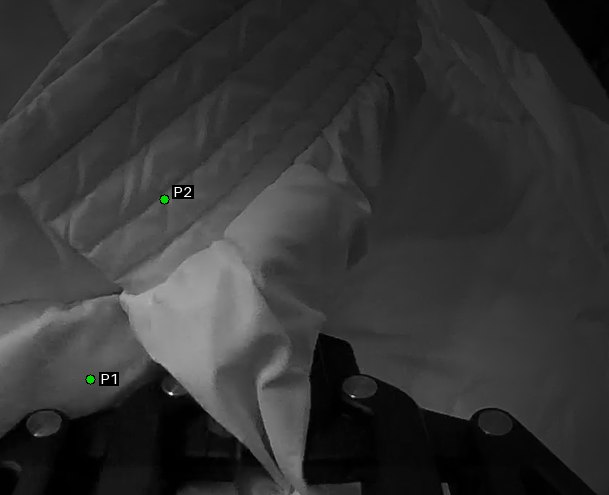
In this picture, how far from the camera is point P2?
0.079 m

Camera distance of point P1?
0.076 m

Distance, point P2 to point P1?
0.038 m

